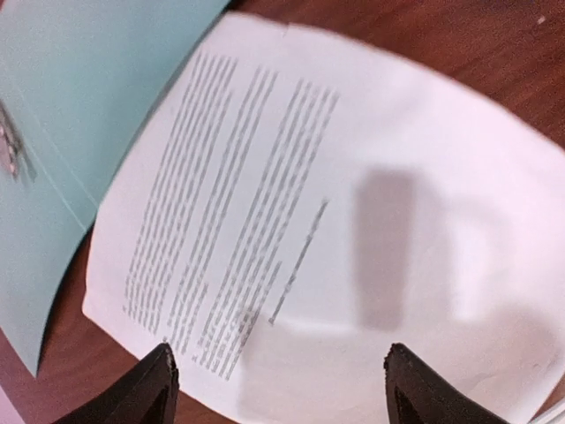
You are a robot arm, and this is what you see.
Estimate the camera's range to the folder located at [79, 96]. It's about 154 millimeters away.
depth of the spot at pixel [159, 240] It's 149 millimeters away.
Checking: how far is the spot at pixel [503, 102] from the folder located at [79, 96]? Around 237 millimeters.
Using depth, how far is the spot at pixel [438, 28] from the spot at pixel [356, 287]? About 126 millimeters apart.
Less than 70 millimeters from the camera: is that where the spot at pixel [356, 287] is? no
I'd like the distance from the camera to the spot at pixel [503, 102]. The spot at pixel [503, 102] sits about 105 millimeters away.
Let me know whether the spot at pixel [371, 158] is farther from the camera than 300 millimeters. no
